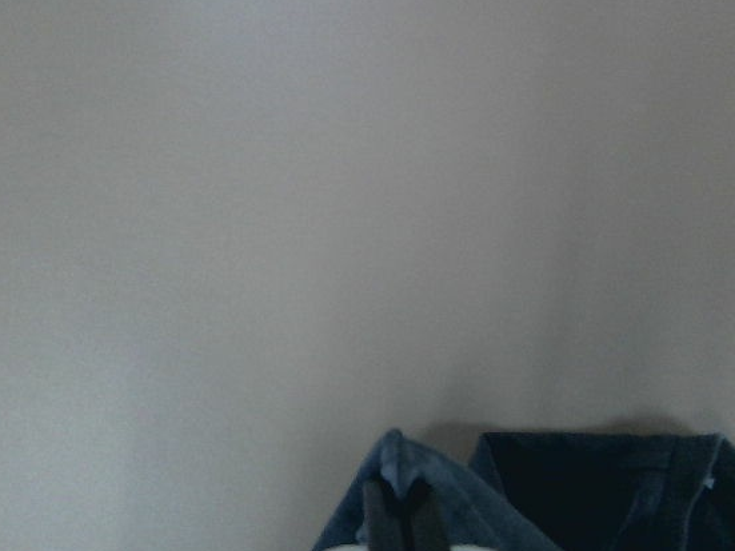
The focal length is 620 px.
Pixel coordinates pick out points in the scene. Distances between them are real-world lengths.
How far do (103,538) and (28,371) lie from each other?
3.49 inches

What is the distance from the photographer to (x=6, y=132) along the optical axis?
319 mm

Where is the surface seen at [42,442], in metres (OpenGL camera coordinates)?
(-0.157, -0.081, -0.293)

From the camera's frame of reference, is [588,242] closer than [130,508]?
No

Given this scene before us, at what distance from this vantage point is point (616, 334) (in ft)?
1.171

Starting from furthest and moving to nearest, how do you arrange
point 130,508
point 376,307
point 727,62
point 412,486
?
1. point 727,62
2. point 376,307
3. point 130,508
4. point 412,486

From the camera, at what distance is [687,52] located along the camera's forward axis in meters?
0.400

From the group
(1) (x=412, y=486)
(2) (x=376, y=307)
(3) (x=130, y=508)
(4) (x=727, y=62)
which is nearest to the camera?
(1) (x=412, y=486)

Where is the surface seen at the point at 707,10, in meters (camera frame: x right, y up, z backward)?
(0.219, 0.171, -0.409)

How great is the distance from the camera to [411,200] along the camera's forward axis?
0.352 m

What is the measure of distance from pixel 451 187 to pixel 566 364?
11.9 cm

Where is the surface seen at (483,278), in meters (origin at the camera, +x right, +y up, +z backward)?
(0.065, -0.002, -0.350)

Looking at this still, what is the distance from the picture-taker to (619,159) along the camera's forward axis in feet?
1.243

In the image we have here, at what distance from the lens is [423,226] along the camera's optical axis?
350 millimetres

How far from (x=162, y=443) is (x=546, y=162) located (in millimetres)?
264

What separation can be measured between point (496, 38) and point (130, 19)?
212 mm

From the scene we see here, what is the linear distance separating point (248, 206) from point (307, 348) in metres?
0.083

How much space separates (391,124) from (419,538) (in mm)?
274

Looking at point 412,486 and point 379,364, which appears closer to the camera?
point 412,486

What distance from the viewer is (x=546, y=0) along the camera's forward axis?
1.280 feet

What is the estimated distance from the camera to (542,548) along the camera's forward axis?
14.8 cm

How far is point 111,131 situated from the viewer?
0.328 m
